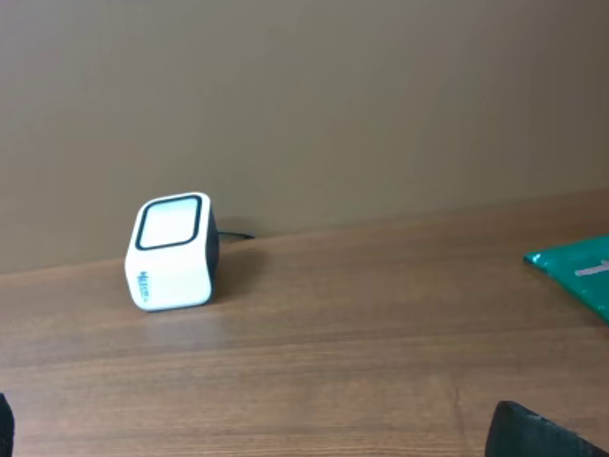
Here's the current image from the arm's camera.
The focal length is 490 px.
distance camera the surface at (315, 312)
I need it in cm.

~47.1 cm

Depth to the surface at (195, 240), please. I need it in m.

~0.511 m

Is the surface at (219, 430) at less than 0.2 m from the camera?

no

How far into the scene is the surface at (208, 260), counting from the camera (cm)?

~51.1 cm

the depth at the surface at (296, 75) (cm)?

~56.2 cm

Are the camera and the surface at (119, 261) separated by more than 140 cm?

no

